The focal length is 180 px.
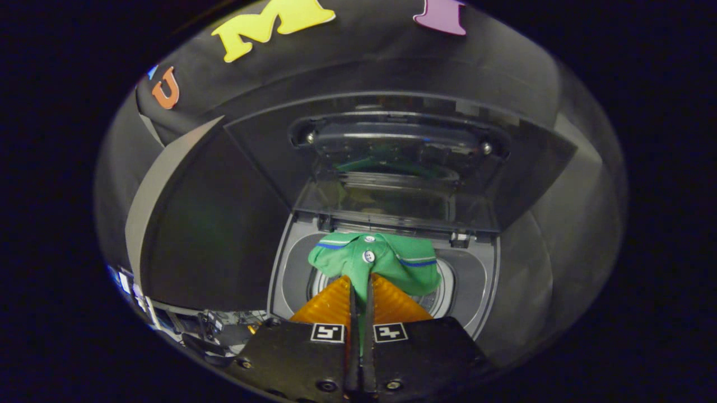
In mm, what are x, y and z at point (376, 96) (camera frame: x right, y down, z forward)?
(9, -87, 105)

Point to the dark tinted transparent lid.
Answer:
[391,162]

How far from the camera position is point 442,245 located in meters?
0.26

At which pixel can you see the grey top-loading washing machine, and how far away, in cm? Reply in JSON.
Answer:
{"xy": [288, 274], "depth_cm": 26.1}

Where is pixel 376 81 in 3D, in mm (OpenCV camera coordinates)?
(35, -399, 395)

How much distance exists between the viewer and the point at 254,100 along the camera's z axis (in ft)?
1.44

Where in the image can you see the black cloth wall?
[391, 61]

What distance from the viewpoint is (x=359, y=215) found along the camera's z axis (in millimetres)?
268

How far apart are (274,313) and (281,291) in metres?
0.06

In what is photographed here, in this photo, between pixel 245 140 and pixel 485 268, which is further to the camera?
pixel 485 268

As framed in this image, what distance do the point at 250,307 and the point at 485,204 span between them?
1.544 ft

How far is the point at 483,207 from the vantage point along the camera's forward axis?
19.4 centimetres

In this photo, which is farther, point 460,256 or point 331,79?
point 331,79

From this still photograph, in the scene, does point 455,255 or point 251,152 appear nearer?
point 251,152

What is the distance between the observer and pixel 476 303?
7.77 inches

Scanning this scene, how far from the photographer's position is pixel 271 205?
343 millimetres

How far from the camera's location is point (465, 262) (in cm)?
24.3

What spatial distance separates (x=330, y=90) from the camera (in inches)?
17.26

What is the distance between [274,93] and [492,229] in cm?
71.1

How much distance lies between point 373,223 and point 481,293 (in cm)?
22.6
